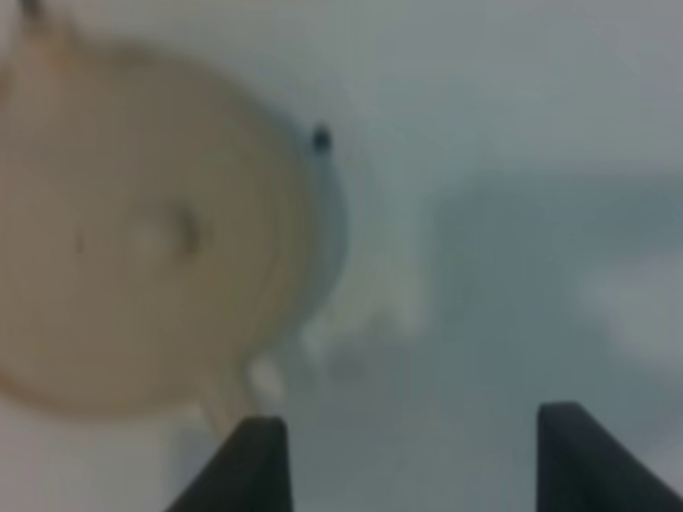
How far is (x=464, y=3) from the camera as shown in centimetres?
28.3

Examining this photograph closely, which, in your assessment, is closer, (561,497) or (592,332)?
(561,497)

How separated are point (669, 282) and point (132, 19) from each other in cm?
21.3

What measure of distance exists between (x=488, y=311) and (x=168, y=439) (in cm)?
11.3

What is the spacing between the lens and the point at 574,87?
11.76 inches

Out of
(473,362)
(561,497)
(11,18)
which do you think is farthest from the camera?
(473,362)

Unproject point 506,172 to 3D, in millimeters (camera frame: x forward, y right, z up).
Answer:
(288, 58, 29)

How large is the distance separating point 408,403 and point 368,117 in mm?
95

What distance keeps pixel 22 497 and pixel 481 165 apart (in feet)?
0.57

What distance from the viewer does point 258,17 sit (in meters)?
0.26

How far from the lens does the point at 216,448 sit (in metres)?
0.25

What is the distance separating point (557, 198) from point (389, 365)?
0.09 metres

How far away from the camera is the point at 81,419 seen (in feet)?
0.76

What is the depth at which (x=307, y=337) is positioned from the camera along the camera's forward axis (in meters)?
0.26

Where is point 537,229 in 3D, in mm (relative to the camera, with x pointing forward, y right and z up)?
(292, 70, 10)

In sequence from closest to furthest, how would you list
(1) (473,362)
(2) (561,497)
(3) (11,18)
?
(2) (561,497) → (3) (11,18) → (1) (473,362)

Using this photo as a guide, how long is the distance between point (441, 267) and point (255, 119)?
0.261 feet

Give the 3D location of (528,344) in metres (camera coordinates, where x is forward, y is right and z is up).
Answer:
(0.290, 0.066, -0.031)

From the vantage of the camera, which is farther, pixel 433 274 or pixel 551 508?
pixel 433 274

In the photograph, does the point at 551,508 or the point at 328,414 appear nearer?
the point at 551,508

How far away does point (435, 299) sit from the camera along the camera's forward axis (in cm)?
27.8

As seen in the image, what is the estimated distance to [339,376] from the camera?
0.872ft

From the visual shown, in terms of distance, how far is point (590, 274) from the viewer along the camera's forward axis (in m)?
0.30
